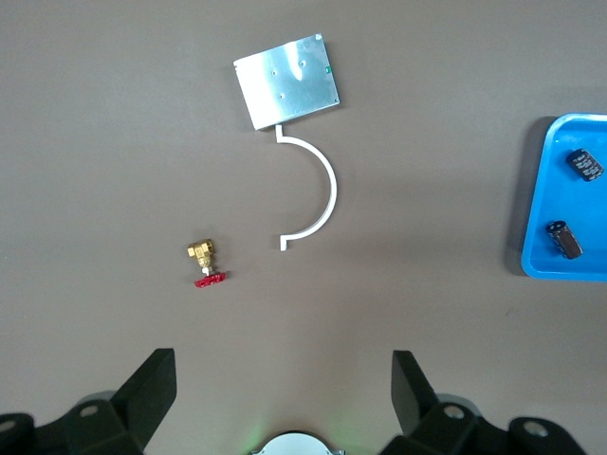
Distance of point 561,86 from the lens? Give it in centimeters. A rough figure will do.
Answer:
It's roughly 56 cm from the lens.
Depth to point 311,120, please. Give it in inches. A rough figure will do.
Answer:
Its depth is about 23 in.
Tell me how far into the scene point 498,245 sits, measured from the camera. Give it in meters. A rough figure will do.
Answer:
0.62 m or so.
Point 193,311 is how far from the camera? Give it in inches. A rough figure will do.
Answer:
Estimated at 26 in.
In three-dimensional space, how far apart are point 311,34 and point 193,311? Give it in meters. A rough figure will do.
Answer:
About 0.49 m, straight-line.
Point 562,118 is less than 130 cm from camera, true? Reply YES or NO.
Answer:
YES
